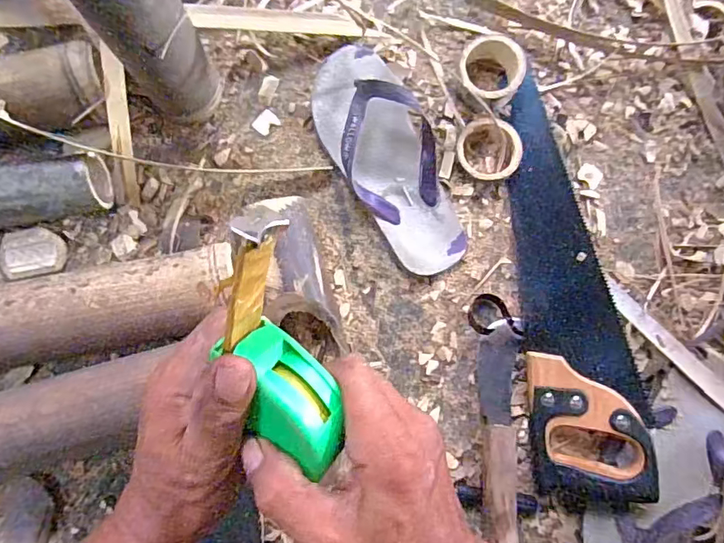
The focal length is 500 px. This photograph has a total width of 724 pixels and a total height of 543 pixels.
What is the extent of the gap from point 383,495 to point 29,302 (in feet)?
1.24

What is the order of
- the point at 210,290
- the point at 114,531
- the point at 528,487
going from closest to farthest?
the point at 114,531 < the point at 210,290 < the point at 528,487

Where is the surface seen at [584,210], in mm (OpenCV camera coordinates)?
(238, -65, 537)

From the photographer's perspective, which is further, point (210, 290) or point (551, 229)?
point (551, 229)

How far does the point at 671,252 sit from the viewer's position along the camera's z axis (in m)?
0.54

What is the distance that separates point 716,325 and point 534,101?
11.98 inches

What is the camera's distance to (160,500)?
0.813 feet

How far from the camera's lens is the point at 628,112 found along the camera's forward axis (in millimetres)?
553

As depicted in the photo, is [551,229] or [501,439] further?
[551,229]

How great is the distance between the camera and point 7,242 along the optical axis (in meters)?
0.50

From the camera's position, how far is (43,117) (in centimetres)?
46.0

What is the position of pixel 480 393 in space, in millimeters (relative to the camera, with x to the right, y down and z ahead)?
(122, 126, 518)

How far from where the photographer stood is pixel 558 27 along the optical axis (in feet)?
1.82

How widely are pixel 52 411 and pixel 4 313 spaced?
4.00 inches

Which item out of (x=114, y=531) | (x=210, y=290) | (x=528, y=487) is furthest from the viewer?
(x=528, y=487)

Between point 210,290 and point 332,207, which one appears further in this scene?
point 332,207

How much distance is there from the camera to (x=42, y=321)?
1.453 feet

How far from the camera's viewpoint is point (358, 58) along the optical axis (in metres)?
0.53

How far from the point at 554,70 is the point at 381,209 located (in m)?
0.25

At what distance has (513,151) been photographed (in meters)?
0.53

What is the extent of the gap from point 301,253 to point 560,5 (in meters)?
0.40

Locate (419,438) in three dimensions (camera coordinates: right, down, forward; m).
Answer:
(0.027, 0.079, 0.236)

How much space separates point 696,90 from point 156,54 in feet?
1.81
